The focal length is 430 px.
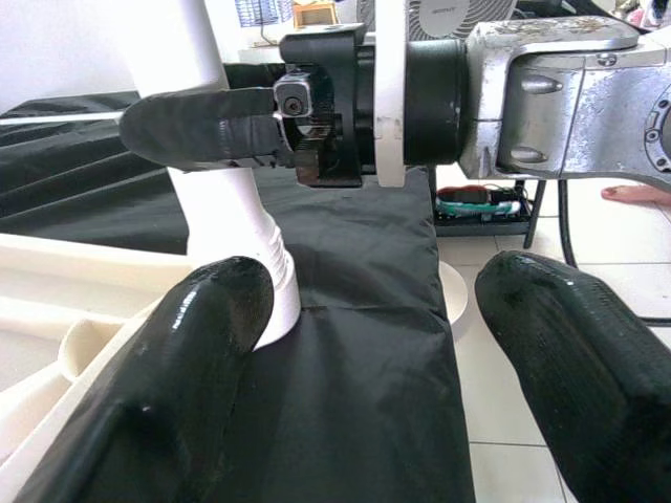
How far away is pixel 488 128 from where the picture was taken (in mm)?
134

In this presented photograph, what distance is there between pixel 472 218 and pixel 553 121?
891 millimetres

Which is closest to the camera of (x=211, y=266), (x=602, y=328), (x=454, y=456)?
(x=602, y=328)

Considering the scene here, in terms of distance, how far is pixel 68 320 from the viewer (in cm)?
22.2

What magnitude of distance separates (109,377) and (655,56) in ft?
0.493

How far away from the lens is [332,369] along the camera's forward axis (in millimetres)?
215

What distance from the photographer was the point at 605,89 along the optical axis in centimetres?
12.0

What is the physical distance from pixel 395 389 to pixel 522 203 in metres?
0.864

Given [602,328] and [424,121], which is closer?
[602,328]

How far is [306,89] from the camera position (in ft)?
0.440

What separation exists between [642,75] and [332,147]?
9.2 cm

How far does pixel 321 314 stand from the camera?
0.245 meters

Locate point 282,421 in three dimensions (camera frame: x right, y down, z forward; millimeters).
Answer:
(-26, 78, 196)

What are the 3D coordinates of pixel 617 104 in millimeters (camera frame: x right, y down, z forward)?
(80, -43, 122)

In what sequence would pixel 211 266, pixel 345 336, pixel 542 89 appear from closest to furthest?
pixel 211 266 → pixel 542 89 → pixel 345 336

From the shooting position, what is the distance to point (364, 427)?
0.616ft

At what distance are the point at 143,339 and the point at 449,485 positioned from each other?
149 millimetres

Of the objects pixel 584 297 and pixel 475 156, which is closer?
pixel 584 297

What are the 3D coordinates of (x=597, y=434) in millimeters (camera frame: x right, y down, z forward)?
(38, 27, 62)

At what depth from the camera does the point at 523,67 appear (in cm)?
12.3

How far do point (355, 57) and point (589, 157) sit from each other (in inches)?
3.13

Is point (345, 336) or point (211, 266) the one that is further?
point (345, 336)

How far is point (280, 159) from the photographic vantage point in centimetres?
15.1
